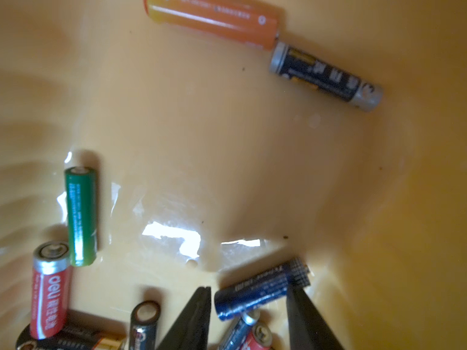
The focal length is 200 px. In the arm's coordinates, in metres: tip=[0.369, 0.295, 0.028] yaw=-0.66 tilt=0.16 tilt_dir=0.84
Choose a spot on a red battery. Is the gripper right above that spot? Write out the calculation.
Red battery: at (50, 281)
Going straight down, the gripper lands at: (246, 291)
Error right in the image ≈ -0.089 m
Error up in the image ≈ 0.008 m
Image right, in the arm's axes = (cos(yaw), sin(yaw)) = (cos(-0.66), sin(-0.66)) = (0.790, -0.613)
Image up, in the arm's axes = (-sin(yaw), cos(yaw)) = (0.613, 0.790)
Move = error right · image right + error up · image up = -0.089 · (0.790, -0.613) + 0.008 · (0.613, 0.790) = (-0.065, 0.061) m
Target = tip + move = (0.369, 0.295) + (-0.065, 0.061) = (0.304, 0.356) m
Distance to move = √((-0.065)² + 0.061²) = 0.089 m
Lined up (within 0.02 m)? 0.089 ≥ 0.02, so no
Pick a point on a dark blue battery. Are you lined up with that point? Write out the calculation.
Dark blue battery: at (261, 289)
Going straight down, the gripper lands at: (246, 291)
Error right in the image ≈ 0.007 m
Error up in the image ≈ 0.001 m
Image right, in the arm's axes = (cos(yaw), sin(yaw)) = (cos(-0.66), sin(-0.66)) = (0.790, -0.613)
Image up, in the arm's axes = (-sin(yaw), cos(yaw)) = (0.613, 0.790)
Move = error right · image right + error up · image up = 0.007 · (0.790, -0.613) + 0.001 · (0.613, 0.790) = (0.006, -0.004) m
Target = tip + move = (0.369, 0.295) + (0.006, -0.004) = (0.375, 0.291) m
Distance to move = √(0.006² + (-0.004)²) = 0.007 m
Lined up (within 0.02 m)? 0.007 < 0.02, so yes
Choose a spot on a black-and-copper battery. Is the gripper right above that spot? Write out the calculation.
Black-and-copper battery: at (146, 313)
Going straight down, the gripper lands at: (246, 291)
Error right in the image ≈ -0.051 m
Error up in the image ≈ -0.016 m
Image right, in the arm's axes = (cos(yaw), sin(yaw)) = (cos(-0.66), sin(-0.66)) = (0.790, -0.613)
Image up, in the arm's axes = (-sin(yaw), cos(yaw)) = (0.613, 0.790)
Move = error right · image right + error up · image up = -0.051 · (0.790, -0.613) + (-0.016) · (0.613, 0.790) = (-0.050, 0.019) m
Target = tip + move = (0.369, 0.295) + (-0.050, 0.019) = (0.319, 0.314) m
Distance to move = √((-0.050)² + 0.019²) = 0.053 m
Lined up (within 0.02 m)? 0.053 ≥ 0.02, so no
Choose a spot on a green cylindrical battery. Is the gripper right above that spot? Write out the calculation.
Green cylindrical battery: at (81, 176)
Going straight down, the gripper lands at: (246, 291)
Error right in the image ≈ -0.067 m
Error up in the image ≈ 0.053 m
Image right, in the arm's axes = (cos(yaw), sin(yaw)) = (cos(-0.66), sin(-0.66)) = (0.790, -0.613)
Image up, in the arm's axes = (-sin(yaw), cos(yaw)) = (0.613, 0.790)
Move = error right · image right + error up · image up = -0.067 · (0.790, -0.613) + 0.053 · (0.613, 0.790) = (-0.020, 0.083) m
Target = tip + move = (0.369, 0.295) + (-0.020, 0.083) = (0.349, 0.378) m
Distance to move = √((-0.020)² + 0.083²) = 0.085 m
Lined up (within 0.02 m)? 0.085 ≥ 0.02, so no
